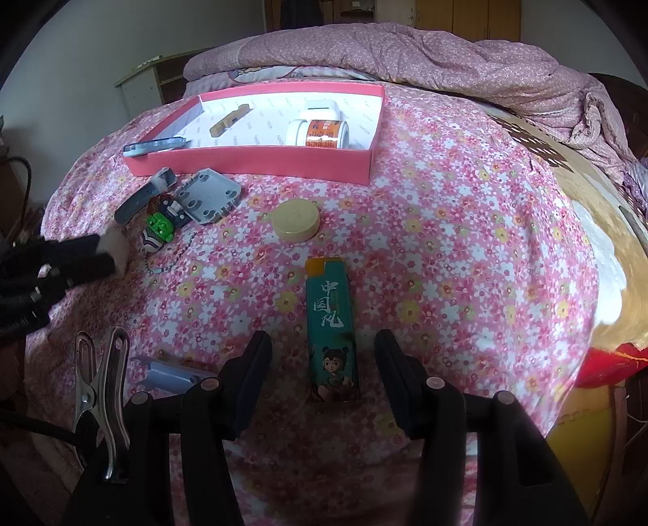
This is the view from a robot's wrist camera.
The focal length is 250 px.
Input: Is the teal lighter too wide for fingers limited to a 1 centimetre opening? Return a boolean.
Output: true
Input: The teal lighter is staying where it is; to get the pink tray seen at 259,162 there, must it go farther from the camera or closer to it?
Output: closer
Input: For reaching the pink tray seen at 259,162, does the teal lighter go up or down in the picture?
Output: up
